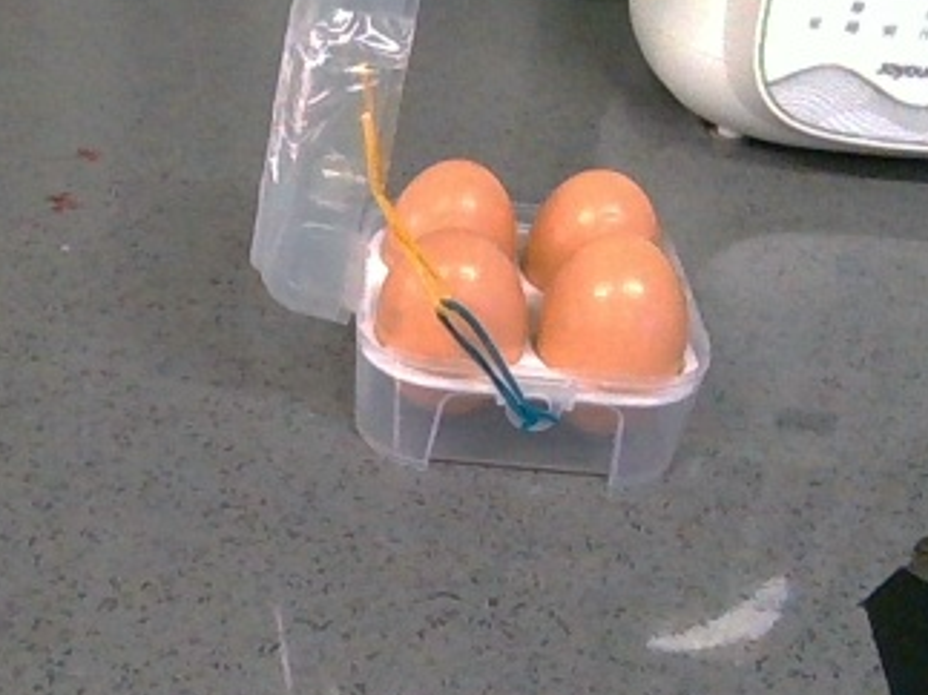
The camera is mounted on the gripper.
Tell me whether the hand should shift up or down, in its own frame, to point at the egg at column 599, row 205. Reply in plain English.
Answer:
In the gripper frame, pointing straight at the egg at column 599, row 205 requires the gripper to move down.
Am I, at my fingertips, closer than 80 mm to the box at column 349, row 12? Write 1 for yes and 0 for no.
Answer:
0
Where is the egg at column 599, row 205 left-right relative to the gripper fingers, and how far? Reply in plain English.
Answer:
Compared with the fingertips, the egg at column 599, row 205 sits off to the side by 80 mm right.
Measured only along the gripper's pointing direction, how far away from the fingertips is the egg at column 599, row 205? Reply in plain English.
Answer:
Projected onto the approach axis, the distance from the fingertips to the egg at column 599, row 205 comes to 244 mm.
